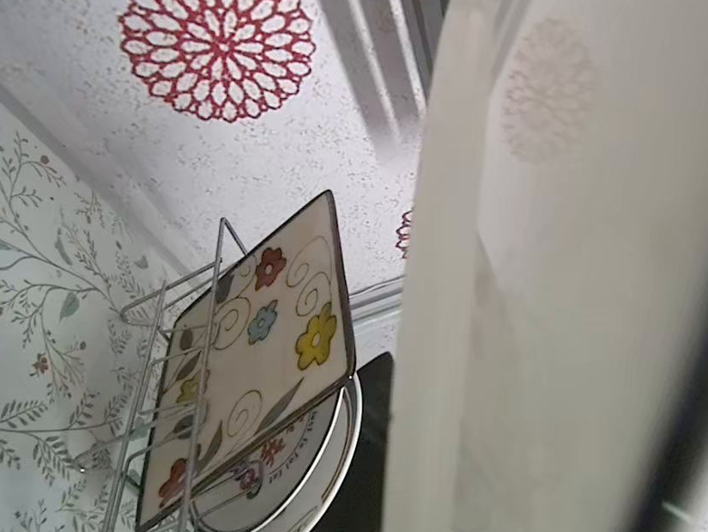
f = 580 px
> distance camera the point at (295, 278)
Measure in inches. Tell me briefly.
I'd estimate 19.7 in.
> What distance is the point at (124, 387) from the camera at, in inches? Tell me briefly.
21.4 in from the camera.
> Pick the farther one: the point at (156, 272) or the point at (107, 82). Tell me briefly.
Farther: the point at (156, 272)
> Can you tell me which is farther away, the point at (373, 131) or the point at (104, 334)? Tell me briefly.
It's the point at (373, 131).
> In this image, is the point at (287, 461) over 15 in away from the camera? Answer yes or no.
Yes.
